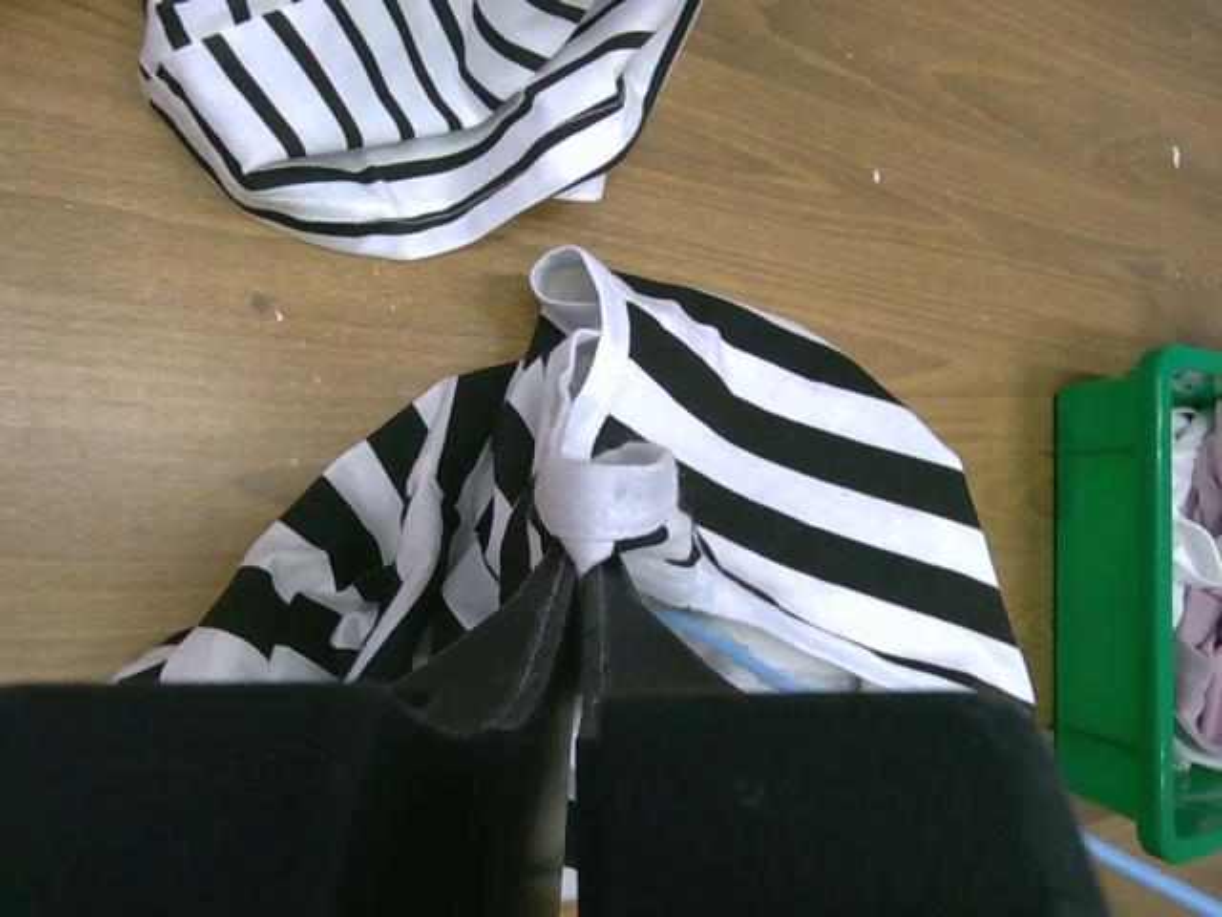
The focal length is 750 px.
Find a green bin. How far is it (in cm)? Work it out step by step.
Position in the image: (1114, 721)
Edge pixels: (1137, 363), (1137, 833)
Span in pixels = 833 − 363 = 470 px
Actual span ≈ 22.6 cm
Depth = focal length × actual span ÷ span in pixels = 750 × 22.6 ÷ 470 = 36.1 cm
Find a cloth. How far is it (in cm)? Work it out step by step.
Position in the image: (388, 128)
Edge pixels: (172, 129), (640, 129)
Span in pixels = 640 − 172 = 468 px
Actual span ≈ 15.0 cm
Depth = focal length × actual span ÷ span in pixels = 750 × 15.0 ÷ 468 = 24.0 cm
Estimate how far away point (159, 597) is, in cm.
22.4
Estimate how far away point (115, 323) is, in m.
0.220
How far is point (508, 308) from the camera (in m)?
0.274
